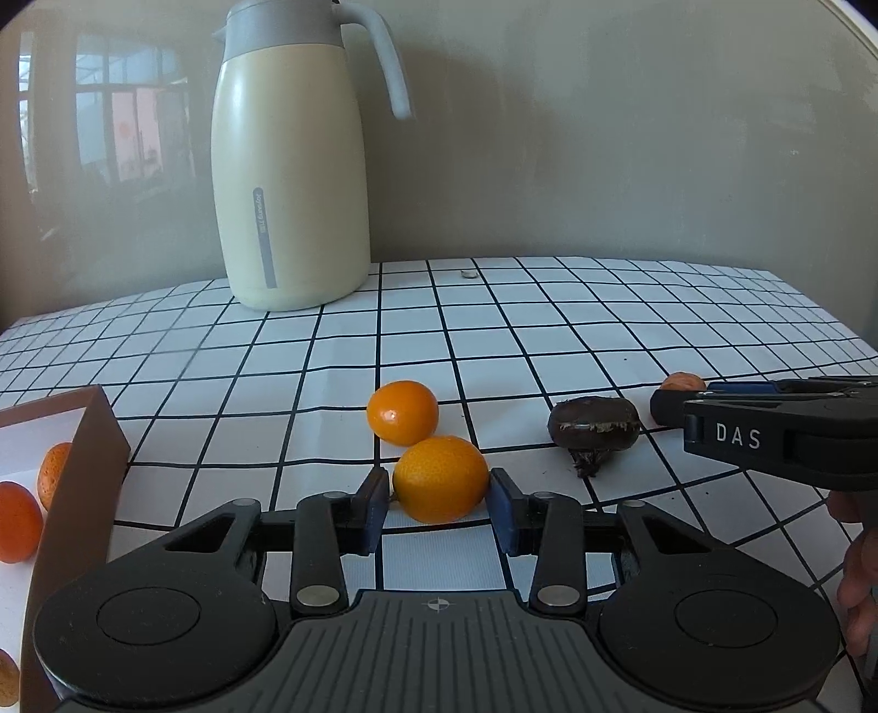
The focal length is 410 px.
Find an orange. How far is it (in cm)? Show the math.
Pixel: (440, 479)
Opposite edges: (426, 438), (456, 519)
Apparent size = √((456 - 426)² + (519 - 438)²) = 86 px
Physical size ≈ 3.1 cm
Distance from the camera = focal length · physical size / apparent size = 410 · 3.1 / 86 = 14.8 cm
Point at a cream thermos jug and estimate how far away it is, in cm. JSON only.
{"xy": [288, 159], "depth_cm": 25.1}
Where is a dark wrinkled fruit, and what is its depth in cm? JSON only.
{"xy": [592, 426], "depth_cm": 16.8}
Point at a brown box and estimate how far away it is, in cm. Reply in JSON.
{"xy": [93, 459], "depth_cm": 13.8}
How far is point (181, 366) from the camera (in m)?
0.256
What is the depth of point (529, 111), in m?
0.354
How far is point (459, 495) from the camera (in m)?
0.135
